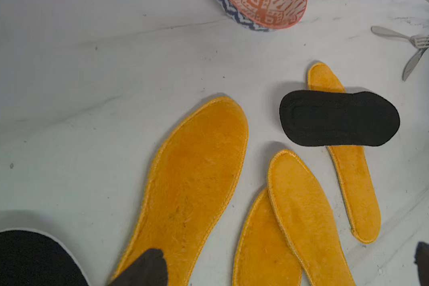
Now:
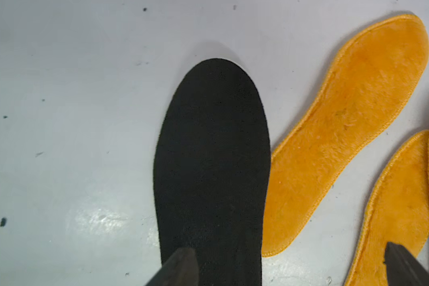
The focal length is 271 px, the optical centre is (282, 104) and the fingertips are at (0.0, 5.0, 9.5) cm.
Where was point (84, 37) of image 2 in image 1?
out of view
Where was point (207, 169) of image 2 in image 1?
out of view
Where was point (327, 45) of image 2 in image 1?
[142, 157]
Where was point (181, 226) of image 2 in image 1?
out of view
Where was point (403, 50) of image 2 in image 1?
[220, 130]
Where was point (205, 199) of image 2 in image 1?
out of view
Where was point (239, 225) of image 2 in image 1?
out of view
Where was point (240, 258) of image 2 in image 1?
out of view
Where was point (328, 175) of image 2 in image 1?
[178, 280]
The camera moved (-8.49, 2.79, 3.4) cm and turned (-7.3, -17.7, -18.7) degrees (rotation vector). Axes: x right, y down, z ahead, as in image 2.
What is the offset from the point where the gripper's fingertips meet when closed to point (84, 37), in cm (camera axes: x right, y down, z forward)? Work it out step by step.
Same point in image 1: out of view, so can't triangulate
Estimated depth ≈ 16.7 cm
Right of the camera ≈ -12.3 cm
Down from the camera ≈ -3.9 cm
From the fingertips = (right, down, depth) - fingertips = (-12.3, -3.9, 16.7) - (0.0, 5.0, 9.5) = (-12.3, -8.9, 7.2) cm
Would the fingertips close on that exact spot? no
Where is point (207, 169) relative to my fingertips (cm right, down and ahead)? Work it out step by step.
Same point in image 1: out of view, so can't triangulate
Estimated depth ≈ 18.9 cm
Right of the camera ≈ -5.3 cm
Down from the camera ≈ 4.3 cm
From the fingertips = (right, down, depth) - fingertips = (-5.3, 4.3, 18.9) - (0.0, 5.0, 9.5) = (-5.3, -0.7, 9.4) cm
Would the fingertips close on that exact spot? no
